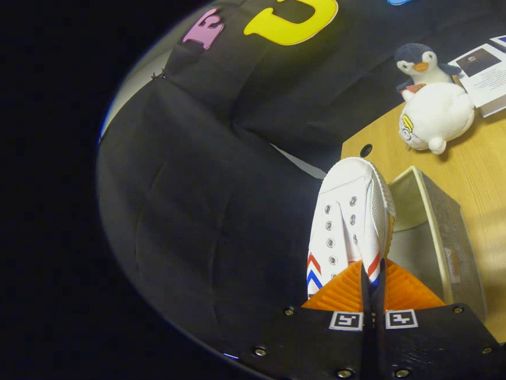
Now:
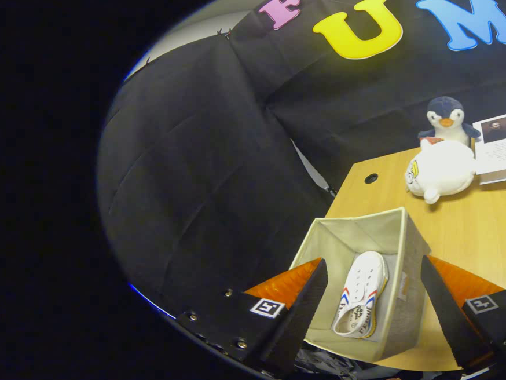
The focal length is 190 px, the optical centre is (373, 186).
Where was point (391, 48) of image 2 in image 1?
[332, 20]
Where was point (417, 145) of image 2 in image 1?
[400, 100]
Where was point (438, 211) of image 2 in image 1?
[451, 159]
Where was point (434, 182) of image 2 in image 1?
[435, 129]
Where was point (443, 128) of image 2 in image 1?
[420, 73]
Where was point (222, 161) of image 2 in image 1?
[213, 190]
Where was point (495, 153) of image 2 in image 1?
[486, 83]
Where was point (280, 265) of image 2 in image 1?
hidden
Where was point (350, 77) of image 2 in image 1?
[301, 61]
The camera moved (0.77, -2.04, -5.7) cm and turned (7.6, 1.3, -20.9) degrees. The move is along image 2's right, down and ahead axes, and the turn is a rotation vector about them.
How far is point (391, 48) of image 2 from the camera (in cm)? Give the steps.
Same point in image 1: (332, 20)
Lens distortion: too large to triangulate
Depth ≈ 52.0 cm
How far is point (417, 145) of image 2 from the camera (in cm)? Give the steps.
Same point in image 1: (400, 100)
Lens distortion: too large to triangulate
Depth ≈ 80.5 cm
